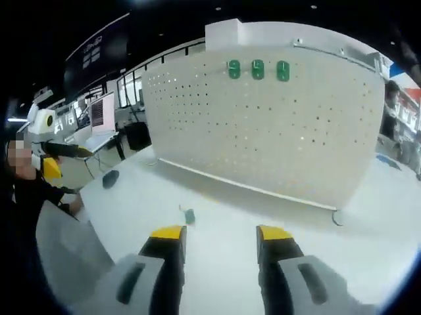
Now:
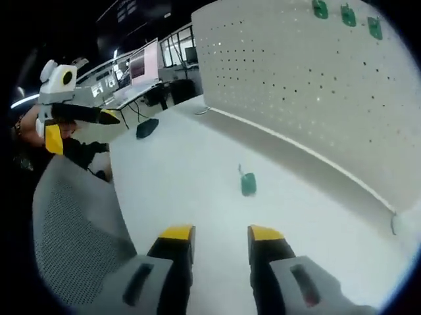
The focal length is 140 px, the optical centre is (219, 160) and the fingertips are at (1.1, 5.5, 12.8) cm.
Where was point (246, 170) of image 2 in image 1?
[188, 207]
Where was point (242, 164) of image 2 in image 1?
[181, 204]
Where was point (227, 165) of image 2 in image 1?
[174, 205]
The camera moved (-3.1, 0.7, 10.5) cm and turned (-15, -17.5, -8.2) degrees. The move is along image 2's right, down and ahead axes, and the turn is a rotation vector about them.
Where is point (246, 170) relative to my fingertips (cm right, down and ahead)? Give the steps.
Same point in image 1: (188, 207)
Lens distortion: too large to triangulate
Estimated depth ≈ 25.6 cm
Right of the camera ≈ 5.1 cm
Down from the camera ≈ 1.9 cm
From the fingertips = (right, down, depth) - fingertips = (5.1, 1.9, 25.6) - (1.1, 5.5, 12.8) = (4.0, -3.6, 12.8) cm
Would the fingertips close on that exact spot? no
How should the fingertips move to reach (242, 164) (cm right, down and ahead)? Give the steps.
Same point in image 1: (181, 204)
Lens distortion: too large to triangulate
Estimated depth ≈ 27.0 cm
Right of the camera = (x - centre x) · depth / focal length = (242 - 219) · 27.0 / 140 = 4.4 cm
Down from the camera = (y - centre y) · depth / focal length = (164 - 160) · 27.0 / 140 = 0.8 cm
From the fingertips = (right, down, depth) - fingertips = (4.4, 0.8, 27.0) - (1.1, 5.5, 12.8) = (3.3, -4.7, 14.2) cm
Would the fingertips close on that exact spot? no
